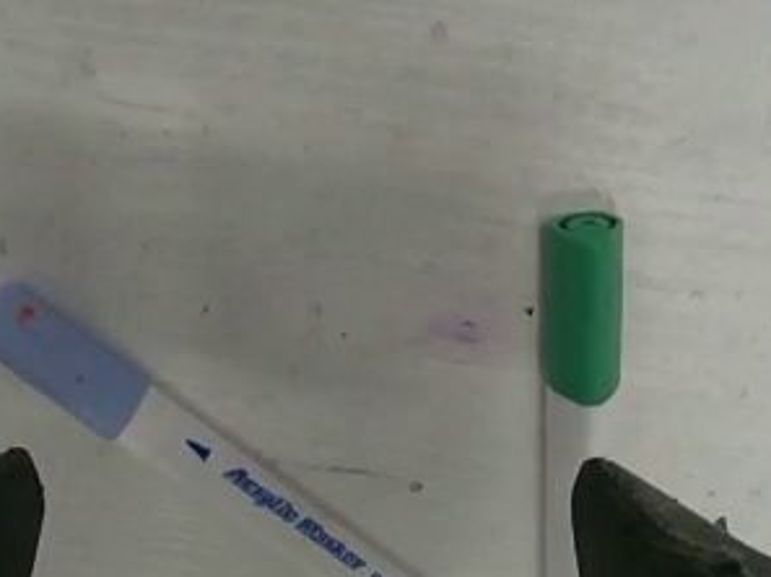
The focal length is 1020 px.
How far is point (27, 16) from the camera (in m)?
0.150
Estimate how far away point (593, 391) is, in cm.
17.2
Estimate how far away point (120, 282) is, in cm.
17.1
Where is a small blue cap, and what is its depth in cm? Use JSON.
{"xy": [42, 346], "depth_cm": 17.1}
